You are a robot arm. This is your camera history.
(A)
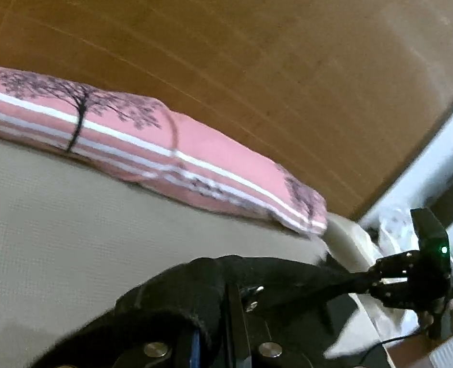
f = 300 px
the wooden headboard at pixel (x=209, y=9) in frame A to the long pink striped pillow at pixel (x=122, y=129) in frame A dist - 276 mm.
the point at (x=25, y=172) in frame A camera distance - 286 mm.
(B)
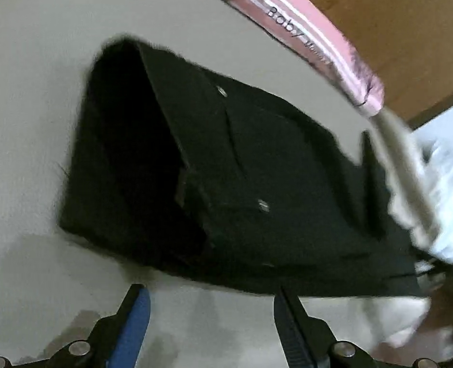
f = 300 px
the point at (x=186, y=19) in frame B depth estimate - 353 mm.
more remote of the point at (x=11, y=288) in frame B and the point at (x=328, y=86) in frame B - The point at (x=328, y=86) in frame B.
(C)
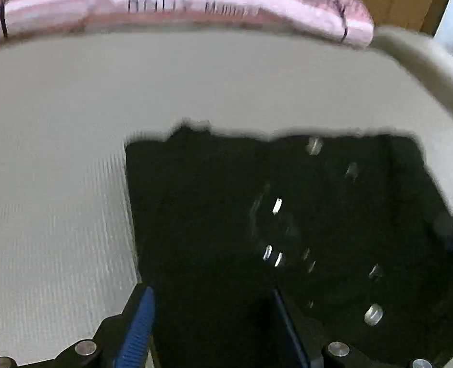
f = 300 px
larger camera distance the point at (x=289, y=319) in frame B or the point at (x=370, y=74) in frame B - The point at (x=370, y=74) in frame B.
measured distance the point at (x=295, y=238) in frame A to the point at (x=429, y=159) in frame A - 852 mm.
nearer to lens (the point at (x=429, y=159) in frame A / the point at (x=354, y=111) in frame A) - The point at (x=354, y=111) in frame A.
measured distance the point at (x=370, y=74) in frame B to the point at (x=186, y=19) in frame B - 606 mm.
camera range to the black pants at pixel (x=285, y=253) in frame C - 176 mm.
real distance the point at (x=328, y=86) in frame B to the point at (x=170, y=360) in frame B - 671 mm.
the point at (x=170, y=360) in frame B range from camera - 160 mm.
